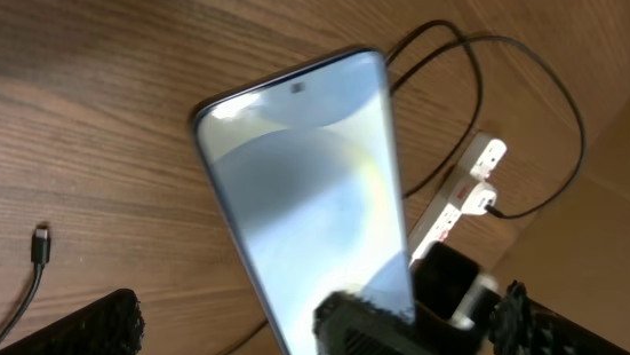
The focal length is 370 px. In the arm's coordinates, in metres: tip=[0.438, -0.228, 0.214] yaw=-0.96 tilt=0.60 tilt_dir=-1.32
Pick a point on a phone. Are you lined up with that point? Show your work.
Phone: at (294, 136)
Where the gripper would land if it went straight down: (249, 209)
Offset right in the image ≈ 0.019 m
Offset up in the image ≈ 0.021 m
Image right, in the arm's axes = (cos(yaw), sin(yaw)) = (cos(-0.96), sin(-0.96)) = (0.574, -0.819)
Image up, in the arm's axes = (-sin(yaw), cos(yaw)) = (0.819, 0.574)
Move = offset right × image right + offset up × image up = 0.019 × (0.574, -0.819) + 0.021 × (0.819, 0.574) = (0.028, -0.004) m
Goal = tip + move = (0.438, -0.228) + (0.028, -0.004) = (0.466, -0.232) m
Length of the move = √(0.028² + (-0.004)²) = 0.028 m
Lined up (within 0.02 m)? 0.028 ≥ 0.02, so no
